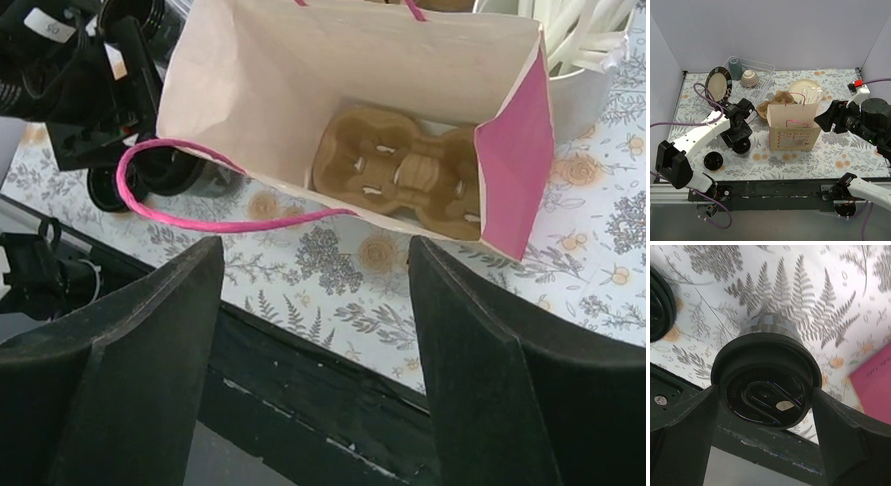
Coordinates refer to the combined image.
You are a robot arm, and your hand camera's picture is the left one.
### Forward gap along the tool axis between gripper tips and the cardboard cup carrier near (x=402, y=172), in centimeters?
23.9 centimeters.

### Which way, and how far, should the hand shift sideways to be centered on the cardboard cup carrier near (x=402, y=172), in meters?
Right by 0.080 meters.

